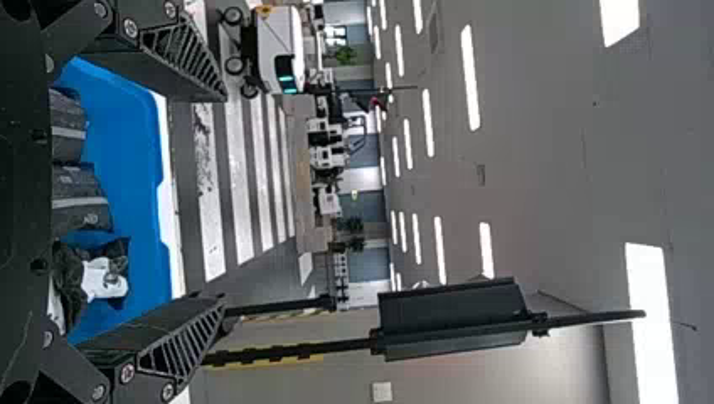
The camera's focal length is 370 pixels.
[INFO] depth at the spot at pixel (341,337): 2.6 metres.
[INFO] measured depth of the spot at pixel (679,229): 1.8 metres.
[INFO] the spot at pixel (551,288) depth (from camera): 3.1 metres.
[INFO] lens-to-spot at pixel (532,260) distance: 3.3 metres.
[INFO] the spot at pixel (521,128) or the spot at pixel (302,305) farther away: The spot at pixel (521,128).
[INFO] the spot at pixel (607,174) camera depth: 2.3 metres.
